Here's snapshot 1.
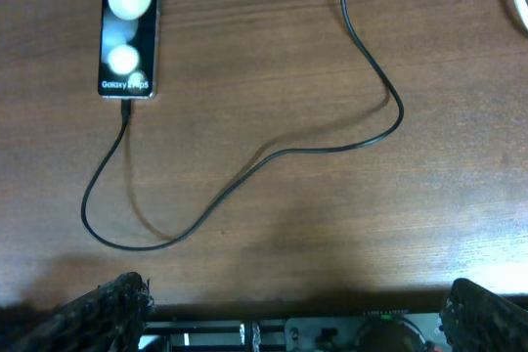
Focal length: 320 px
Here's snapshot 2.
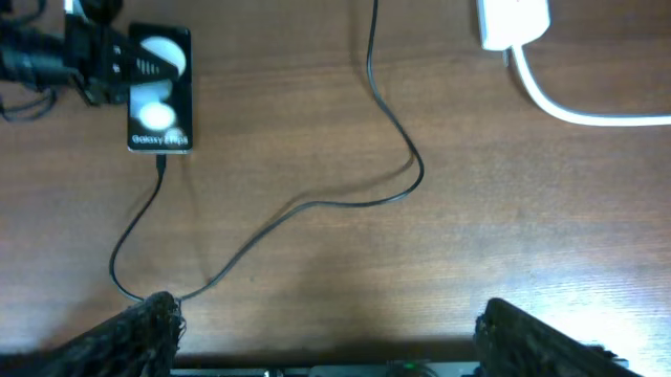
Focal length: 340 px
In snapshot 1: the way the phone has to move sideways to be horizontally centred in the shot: right.
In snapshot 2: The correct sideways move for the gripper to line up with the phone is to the left.
